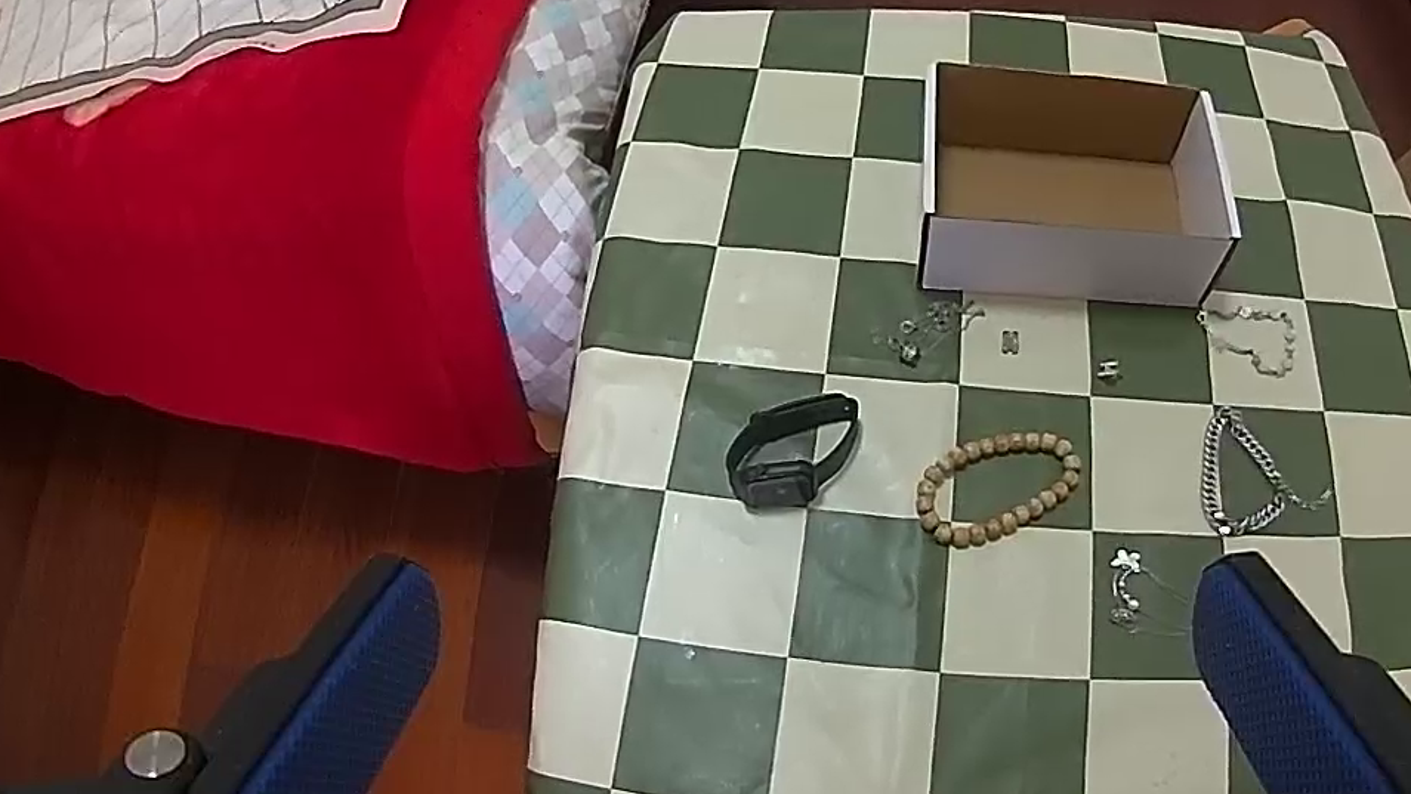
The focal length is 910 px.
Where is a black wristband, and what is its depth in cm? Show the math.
Location: (794, 450)
Edge pixels: (725, 464), (858, 443)
Apparent size = √((858 − 725)² + (464 − 443)²) = 135 px
True size ≈ 7.1 cm
Depth = focal length × true size / apparent size = 910 × 7.1 / 135 = 47.9 cm
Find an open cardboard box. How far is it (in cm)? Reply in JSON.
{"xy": [1075, 235], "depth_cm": 47.8}
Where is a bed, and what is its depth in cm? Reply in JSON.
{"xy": [188, 58], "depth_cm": 60.1}
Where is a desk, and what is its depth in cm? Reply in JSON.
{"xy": [661, 708], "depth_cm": 40.6}
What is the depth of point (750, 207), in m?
0.57
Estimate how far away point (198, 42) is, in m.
0.61
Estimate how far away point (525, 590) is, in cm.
87.3
